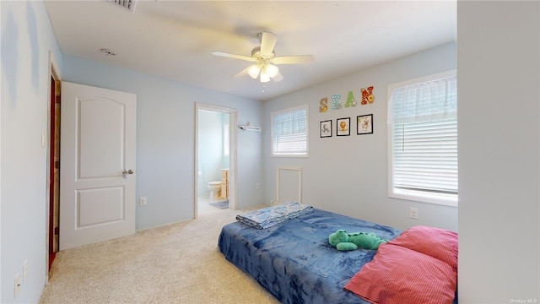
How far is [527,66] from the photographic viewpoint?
2.42ft

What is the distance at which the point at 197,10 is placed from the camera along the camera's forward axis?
182 cm

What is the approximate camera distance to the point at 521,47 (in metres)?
0.75

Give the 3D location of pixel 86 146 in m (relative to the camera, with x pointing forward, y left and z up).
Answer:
(2.64, 2.26, 0.07)

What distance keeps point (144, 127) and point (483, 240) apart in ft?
12.0

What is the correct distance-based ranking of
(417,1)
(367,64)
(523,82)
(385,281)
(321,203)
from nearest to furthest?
1. (523,82)
2. (385,281)
3. (417,1)
4. (367,64)
5. (321,203)

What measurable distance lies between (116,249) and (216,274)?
1.39 metres

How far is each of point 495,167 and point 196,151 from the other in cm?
358

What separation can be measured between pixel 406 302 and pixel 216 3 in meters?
2.36

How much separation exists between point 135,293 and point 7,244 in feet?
3.26

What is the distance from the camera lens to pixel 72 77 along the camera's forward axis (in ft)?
8.76

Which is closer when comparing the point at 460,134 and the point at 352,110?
the point at 460,134

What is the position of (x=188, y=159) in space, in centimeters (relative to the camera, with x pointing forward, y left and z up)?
(364, 138, -12)

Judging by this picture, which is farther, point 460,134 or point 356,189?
point 356,189

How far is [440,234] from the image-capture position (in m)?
1.65

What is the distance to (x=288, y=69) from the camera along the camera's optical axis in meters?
3.05

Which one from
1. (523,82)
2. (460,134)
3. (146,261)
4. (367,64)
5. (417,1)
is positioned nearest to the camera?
(523,82)

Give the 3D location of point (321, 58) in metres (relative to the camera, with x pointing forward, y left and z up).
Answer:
(2.71, -0.65, 1.18)

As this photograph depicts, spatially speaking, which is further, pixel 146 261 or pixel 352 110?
pixel 352 110

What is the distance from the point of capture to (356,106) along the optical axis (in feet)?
10.3

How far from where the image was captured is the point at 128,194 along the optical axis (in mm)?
2947

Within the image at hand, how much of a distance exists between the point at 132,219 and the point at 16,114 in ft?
7.26

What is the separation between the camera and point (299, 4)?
1741 millimetres
